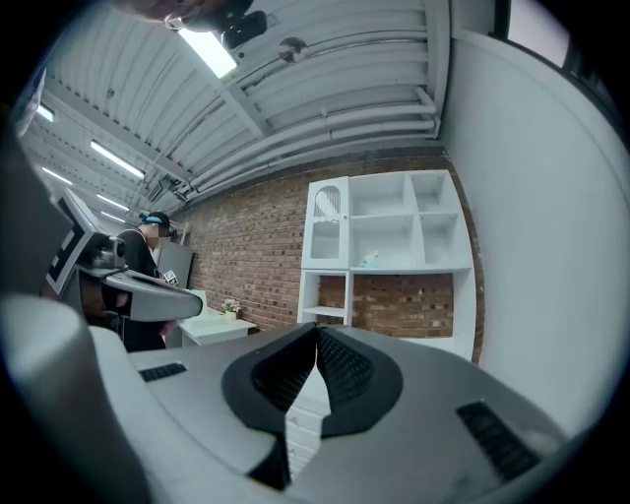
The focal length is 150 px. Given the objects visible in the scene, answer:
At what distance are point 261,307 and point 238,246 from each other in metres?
0.766

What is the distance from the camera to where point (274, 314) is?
1238 mm

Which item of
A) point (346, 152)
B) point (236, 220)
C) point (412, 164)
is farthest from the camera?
point (236, 220)

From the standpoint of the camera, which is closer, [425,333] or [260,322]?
[425,333]

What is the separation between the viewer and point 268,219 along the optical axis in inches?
61.28

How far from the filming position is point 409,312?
0.890m

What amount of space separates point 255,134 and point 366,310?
2.100 m

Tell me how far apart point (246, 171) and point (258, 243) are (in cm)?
103.4

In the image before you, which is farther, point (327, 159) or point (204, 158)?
point (204, 158)

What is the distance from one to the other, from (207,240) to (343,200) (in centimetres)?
204.4

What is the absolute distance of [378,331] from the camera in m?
0.930

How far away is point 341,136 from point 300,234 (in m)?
1.018

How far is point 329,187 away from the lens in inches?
39.38

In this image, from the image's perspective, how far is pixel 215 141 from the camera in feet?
5.137

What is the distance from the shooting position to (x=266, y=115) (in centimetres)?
130.7

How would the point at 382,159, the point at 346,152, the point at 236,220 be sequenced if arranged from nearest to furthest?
the point at 382,159, the point at 346,152, the point at 236,220

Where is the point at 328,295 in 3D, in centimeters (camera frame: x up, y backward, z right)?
(-34.7, -111.6, 9.4)

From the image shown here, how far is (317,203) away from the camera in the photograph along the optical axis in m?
1.005

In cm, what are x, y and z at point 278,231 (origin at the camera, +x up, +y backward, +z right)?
(19.1, -145.9, -38.2)

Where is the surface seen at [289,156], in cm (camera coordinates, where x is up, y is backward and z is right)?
(108.4, -151.7, -29.9)

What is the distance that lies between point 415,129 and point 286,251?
164.9 centimetres

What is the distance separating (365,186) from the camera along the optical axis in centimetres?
101.0

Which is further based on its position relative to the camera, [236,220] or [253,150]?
[236,220]
